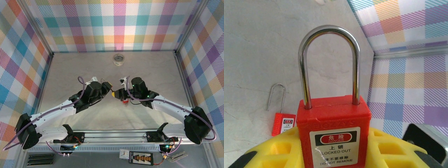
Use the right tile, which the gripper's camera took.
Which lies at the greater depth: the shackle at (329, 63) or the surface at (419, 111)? The surface at (419, 111)
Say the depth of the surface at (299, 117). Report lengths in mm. 69 mm
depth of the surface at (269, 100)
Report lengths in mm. 261 mm
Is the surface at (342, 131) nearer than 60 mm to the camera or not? Nope
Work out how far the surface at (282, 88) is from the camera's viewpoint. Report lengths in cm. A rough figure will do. 29 cm
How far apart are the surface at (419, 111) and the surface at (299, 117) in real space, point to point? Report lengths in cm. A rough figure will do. 72 cm
